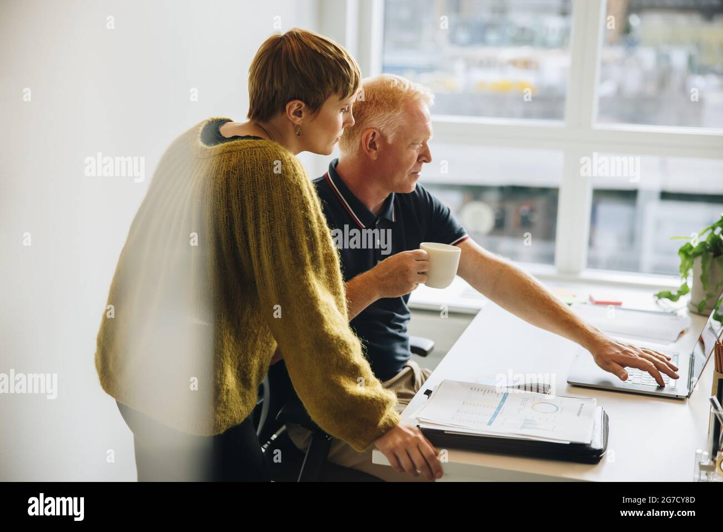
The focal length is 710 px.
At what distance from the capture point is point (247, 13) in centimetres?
222

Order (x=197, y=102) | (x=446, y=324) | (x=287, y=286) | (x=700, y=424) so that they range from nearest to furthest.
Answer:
(x=287, y=286) → (x=700, y=424) → (x=197, y=102) → (x=446, y=324)

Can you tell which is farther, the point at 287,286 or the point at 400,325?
the point at 400,325

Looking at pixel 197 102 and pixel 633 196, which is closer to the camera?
pixel 197 102

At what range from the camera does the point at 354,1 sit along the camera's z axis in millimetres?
2805

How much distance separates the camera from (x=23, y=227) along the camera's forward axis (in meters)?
1.44

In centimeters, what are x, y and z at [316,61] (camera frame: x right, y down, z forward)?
(-8, -34, 118)

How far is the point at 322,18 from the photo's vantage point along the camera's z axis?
2.78 m

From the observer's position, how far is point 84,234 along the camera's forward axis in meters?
1.62

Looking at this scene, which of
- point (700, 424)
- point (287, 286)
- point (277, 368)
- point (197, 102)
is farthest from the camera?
point (197, 102)

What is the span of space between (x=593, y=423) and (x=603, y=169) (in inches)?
66.8

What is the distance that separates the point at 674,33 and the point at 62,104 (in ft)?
7.09

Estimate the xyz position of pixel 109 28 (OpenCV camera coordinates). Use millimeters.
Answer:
(-582, -550, 1633)

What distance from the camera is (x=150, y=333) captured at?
1.16m

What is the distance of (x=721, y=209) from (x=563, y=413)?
178 centimetres

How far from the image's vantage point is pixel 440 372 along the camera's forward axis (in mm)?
1562

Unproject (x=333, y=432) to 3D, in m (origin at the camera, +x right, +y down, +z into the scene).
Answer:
(-0.04, 0.26, 1.09)

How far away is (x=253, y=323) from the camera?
118 centimetres

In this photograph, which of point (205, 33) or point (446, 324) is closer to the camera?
point (205, 33)

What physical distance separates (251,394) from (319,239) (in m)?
0.31

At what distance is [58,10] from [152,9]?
0.32m

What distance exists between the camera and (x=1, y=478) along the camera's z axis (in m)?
1.44

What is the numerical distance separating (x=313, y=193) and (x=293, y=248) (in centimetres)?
12
